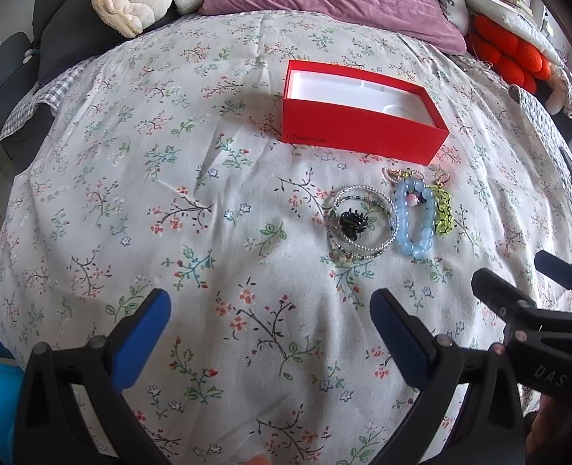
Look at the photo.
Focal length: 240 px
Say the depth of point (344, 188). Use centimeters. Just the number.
21.4
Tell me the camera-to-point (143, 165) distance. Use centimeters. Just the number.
21.4
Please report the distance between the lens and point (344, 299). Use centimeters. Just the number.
16.9
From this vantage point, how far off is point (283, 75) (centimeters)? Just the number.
29.0
